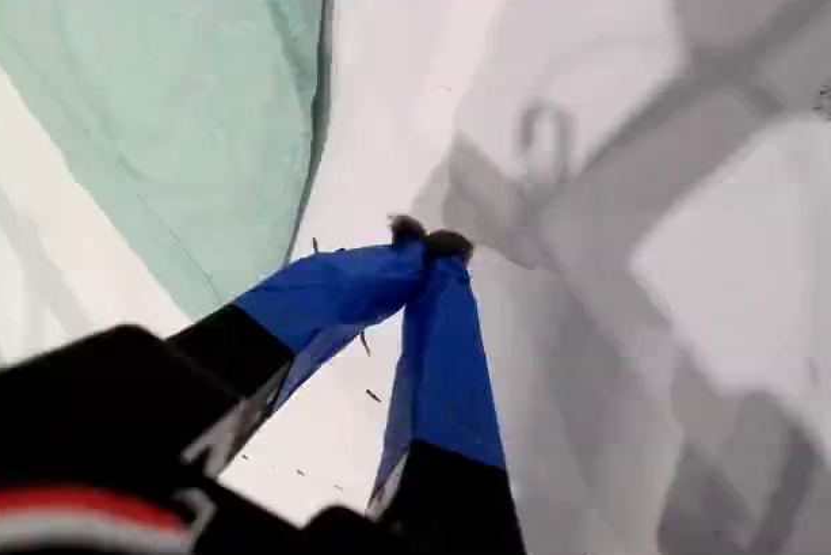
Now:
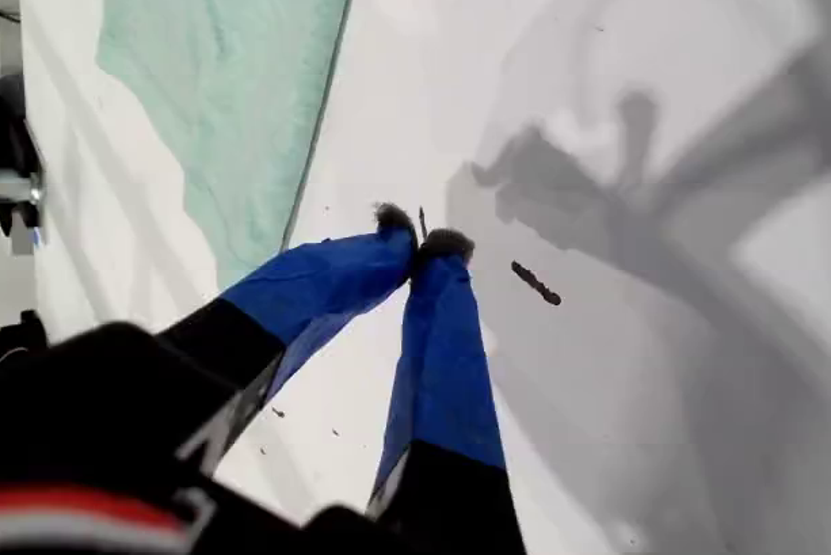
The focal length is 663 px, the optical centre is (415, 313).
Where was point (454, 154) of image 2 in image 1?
[333, 167]
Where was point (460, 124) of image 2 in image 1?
[335, 141]
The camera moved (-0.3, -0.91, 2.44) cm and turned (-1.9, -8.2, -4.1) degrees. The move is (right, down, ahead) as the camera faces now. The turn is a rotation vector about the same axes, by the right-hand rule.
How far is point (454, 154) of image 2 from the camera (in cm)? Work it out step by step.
In image 1: (333, 167)
Lens distortion: small
With the camera's turn undone = (333, 167) rotated by (1.9, 8.2, 4.1) degrees = (439, 143)
Disparity in x = 439 - 454 = -15 px
Pixels from centre = 439 - 415 = 24 px
Depth = (focal length * move right - pixels from centre * move ahead) / disparity = (663 * (-0.3) - 24 * 2.44) / (-15) = (-198.9 - 58.56) / (-15) = -257.46 / (-15) = 17.2 cm
